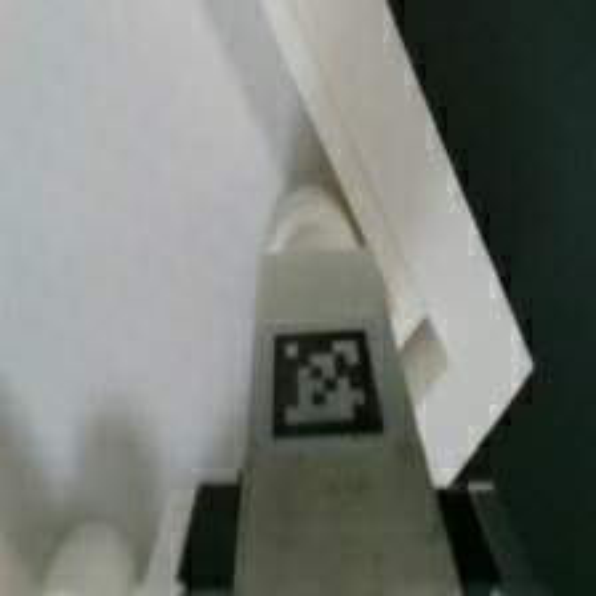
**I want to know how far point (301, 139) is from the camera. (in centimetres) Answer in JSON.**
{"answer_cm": 14.7}

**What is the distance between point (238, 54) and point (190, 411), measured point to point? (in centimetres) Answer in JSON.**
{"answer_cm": 7.7}

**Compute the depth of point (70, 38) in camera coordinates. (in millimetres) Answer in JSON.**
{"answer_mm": 140}

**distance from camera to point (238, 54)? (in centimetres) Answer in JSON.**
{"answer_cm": 14.2}

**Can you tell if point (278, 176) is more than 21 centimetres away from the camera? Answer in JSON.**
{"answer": false}

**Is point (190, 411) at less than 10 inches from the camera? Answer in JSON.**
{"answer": true}

